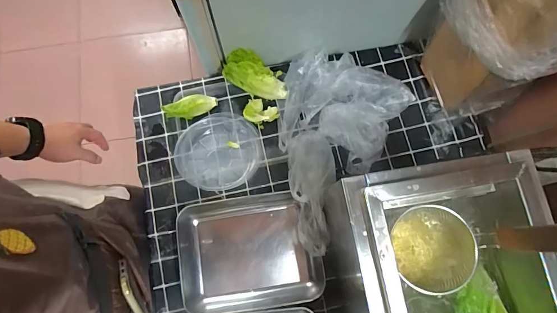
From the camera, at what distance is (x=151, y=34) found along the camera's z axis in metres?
1.493

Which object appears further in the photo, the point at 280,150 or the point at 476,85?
the point at 280,150

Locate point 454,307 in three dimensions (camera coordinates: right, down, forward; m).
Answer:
(0.246, 0.211, 0.488)

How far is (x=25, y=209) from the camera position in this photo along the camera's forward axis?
326mm

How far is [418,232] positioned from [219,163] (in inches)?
14.74

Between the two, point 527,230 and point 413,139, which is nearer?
point 527,230

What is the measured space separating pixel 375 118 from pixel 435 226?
0.743 ft

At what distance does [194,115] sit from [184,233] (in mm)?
234

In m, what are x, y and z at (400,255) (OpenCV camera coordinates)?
(0.177, 0.144, 0.505)

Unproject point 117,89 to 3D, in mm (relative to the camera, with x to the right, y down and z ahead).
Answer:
(-778, -324, 1657)

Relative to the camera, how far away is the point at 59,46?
152.4cm

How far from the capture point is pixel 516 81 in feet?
1.806

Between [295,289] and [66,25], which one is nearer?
[295,289]

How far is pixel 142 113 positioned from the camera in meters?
0.717

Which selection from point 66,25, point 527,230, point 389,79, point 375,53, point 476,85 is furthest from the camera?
point 66,25

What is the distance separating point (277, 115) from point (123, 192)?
326 mm

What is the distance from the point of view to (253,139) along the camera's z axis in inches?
27.58

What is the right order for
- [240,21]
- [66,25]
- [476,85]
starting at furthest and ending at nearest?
[66,25], [240,21], [476,85]

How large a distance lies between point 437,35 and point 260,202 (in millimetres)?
456

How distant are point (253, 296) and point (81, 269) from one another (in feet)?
1.127

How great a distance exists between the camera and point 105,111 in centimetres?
171.0

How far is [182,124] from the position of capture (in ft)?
2.338

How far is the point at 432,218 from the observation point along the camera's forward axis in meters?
0.516
